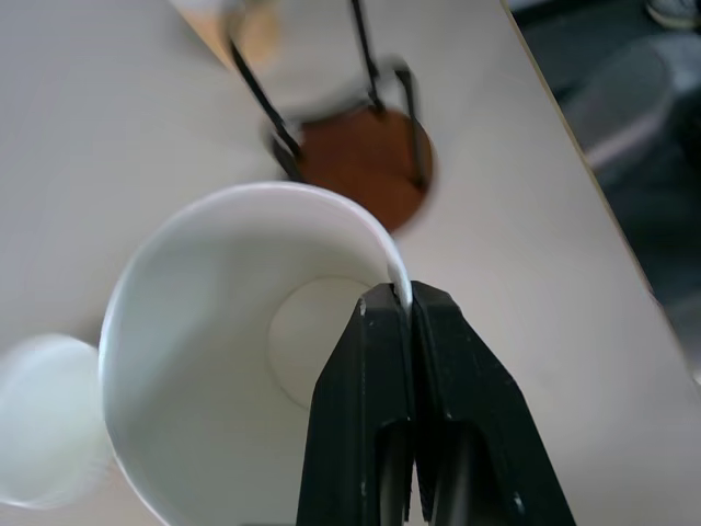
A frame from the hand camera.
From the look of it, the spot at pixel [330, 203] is 92 mm from the camera.
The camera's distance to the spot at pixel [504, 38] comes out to 294 mm.
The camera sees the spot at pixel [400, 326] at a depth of 72 mm.
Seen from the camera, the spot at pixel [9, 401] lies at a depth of 209 mm.
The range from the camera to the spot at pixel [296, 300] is 154 mm.
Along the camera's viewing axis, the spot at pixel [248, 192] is 96 mm out.
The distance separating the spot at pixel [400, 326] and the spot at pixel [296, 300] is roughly 86 mm.
